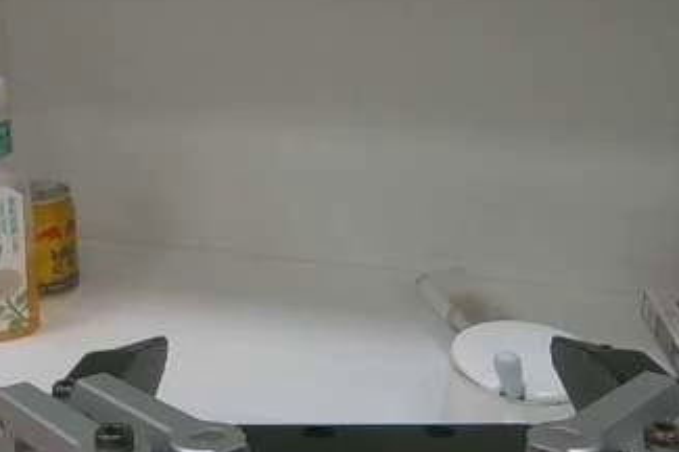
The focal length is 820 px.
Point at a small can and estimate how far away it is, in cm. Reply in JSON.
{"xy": [53, 204], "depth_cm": 70.3}
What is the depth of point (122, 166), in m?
0.83
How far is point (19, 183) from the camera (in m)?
0.63
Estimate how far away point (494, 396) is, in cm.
42.8
